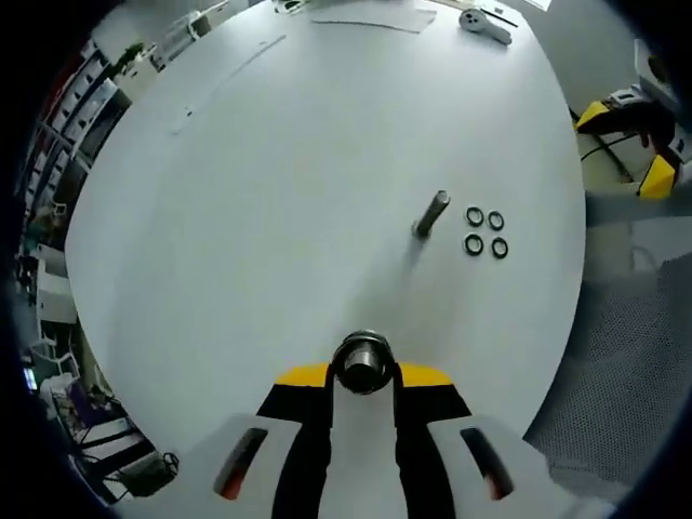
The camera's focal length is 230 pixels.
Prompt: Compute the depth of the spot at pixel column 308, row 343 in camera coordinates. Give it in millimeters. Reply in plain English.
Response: The distance from the camera to the spot at pixel column 308, row 343 is 171 mm.

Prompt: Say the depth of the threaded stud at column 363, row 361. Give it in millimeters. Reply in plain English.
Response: In camera coordinates, the threaded stud at column 363, row 361 has a depth of 109 mm.

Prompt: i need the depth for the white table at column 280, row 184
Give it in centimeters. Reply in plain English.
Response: The white table at column 280, row 184 appears at a camera distance of 19.8 cm.

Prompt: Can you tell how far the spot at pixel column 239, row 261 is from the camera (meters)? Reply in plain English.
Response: The camera sees the spot at pixel column 239, row 261 at a depth of 0.186 m.

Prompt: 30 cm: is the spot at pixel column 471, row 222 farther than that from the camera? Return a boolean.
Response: False

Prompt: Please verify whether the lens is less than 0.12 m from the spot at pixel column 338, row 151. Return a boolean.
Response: False

